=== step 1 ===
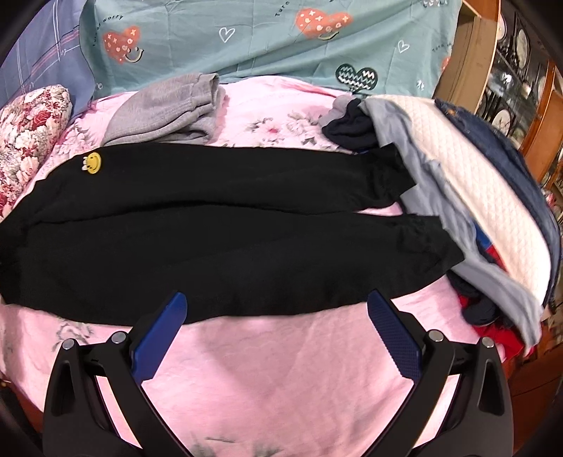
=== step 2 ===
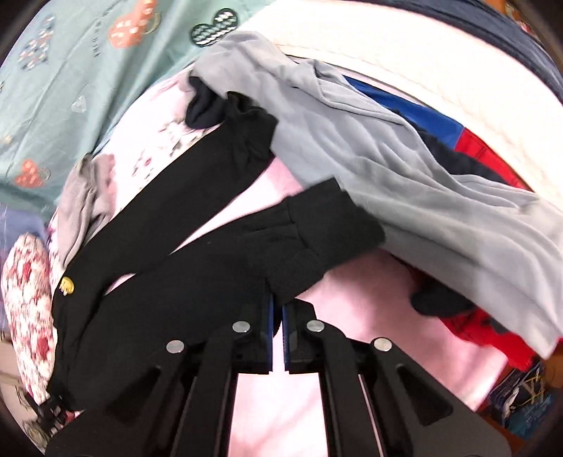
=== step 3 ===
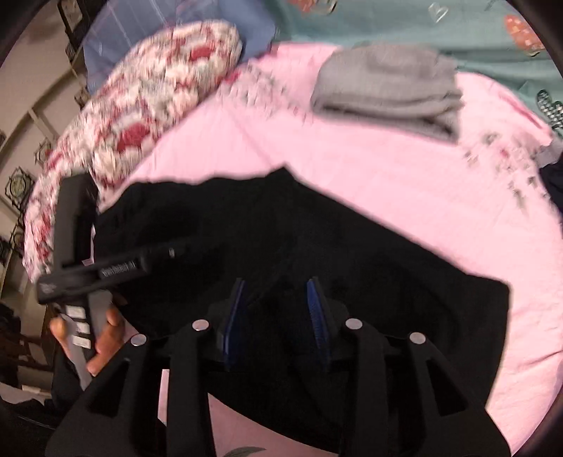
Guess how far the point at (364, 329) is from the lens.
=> 0.071 m
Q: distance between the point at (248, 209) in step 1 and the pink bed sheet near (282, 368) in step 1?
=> 0.191 m
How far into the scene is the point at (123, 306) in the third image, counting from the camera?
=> 0.201 m
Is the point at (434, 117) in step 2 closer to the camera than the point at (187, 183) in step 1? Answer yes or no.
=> yes
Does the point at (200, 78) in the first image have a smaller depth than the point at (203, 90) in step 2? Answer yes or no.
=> no
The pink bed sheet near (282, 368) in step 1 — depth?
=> 0.167 m
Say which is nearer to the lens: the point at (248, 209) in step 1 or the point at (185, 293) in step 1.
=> the point at (185, 293) in step 1
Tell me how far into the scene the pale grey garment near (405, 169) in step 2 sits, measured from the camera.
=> 0.166 m
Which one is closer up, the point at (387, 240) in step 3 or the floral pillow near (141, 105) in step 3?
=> the point at (387, 240) in step 3
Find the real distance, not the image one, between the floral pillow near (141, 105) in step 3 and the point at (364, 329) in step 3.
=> 0.535 m
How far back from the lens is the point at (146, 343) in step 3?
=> 0.062 m
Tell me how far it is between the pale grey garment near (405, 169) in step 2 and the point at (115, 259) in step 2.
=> 0.416 m
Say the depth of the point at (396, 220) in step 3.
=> 0.208 m
